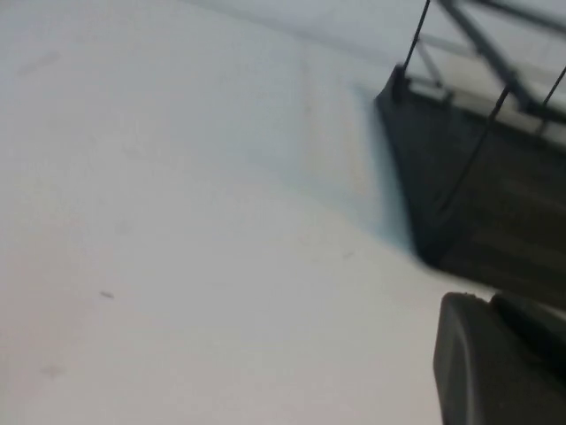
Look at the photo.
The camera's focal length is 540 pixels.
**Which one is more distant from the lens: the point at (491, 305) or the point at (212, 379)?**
point at (212, 379)

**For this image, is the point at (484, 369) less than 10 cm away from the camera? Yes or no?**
Yes.

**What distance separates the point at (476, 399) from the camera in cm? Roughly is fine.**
8

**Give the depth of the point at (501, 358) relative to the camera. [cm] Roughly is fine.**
9

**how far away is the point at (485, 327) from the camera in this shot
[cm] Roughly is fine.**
10

